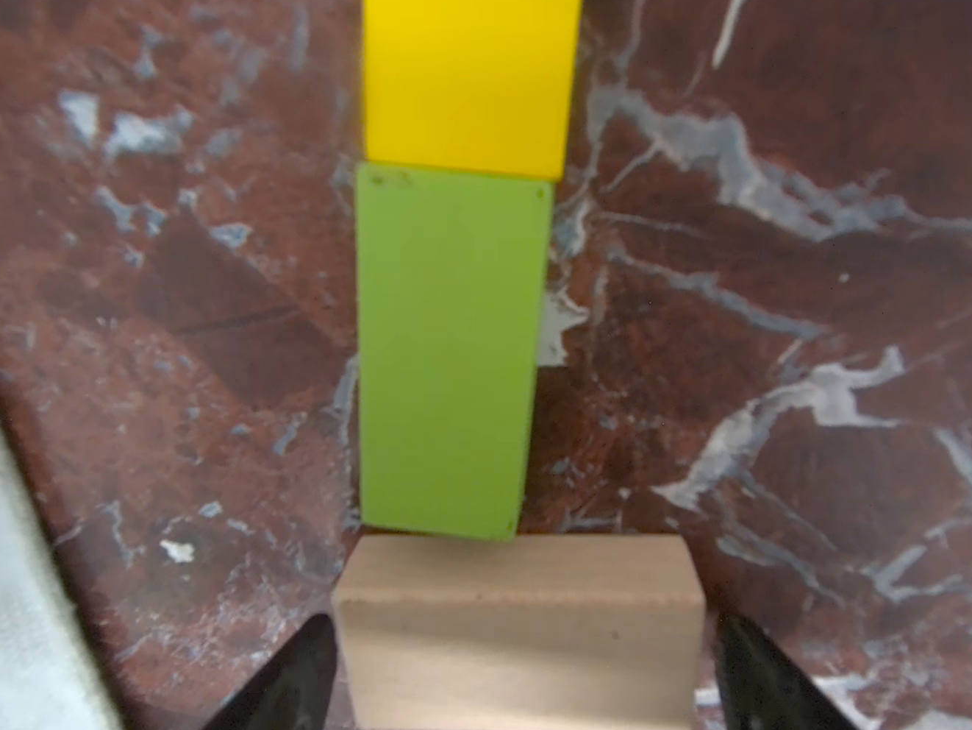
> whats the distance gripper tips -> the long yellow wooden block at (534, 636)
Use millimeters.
17mm
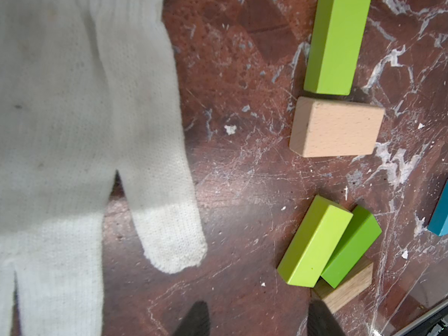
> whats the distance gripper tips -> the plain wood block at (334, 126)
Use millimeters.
98mm
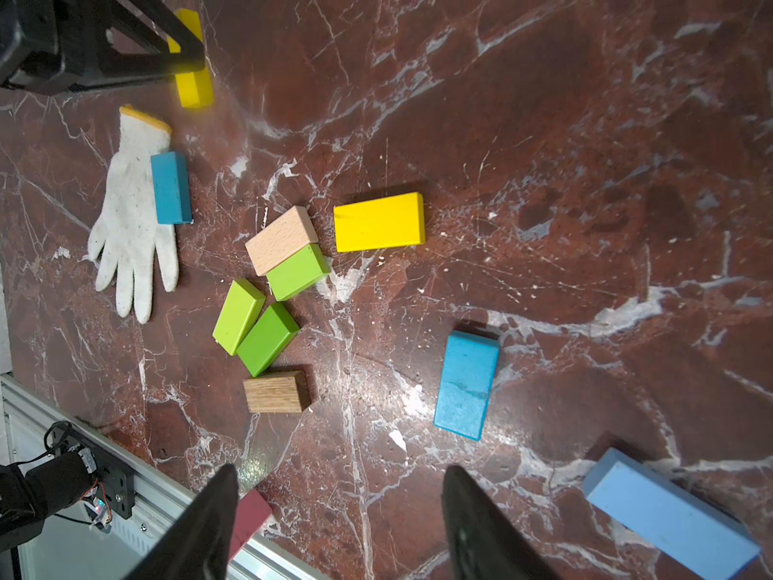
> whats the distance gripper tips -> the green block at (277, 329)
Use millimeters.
183mm
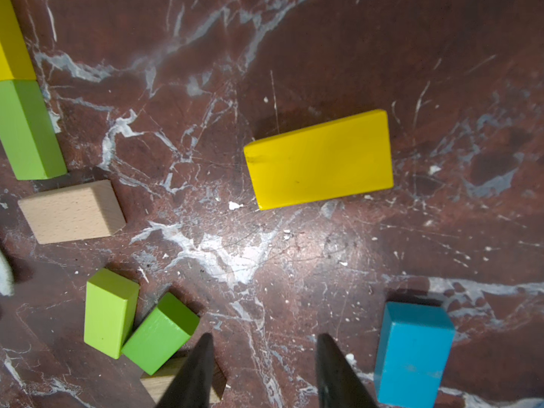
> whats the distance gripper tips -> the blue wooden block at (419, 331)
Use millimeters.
87mm
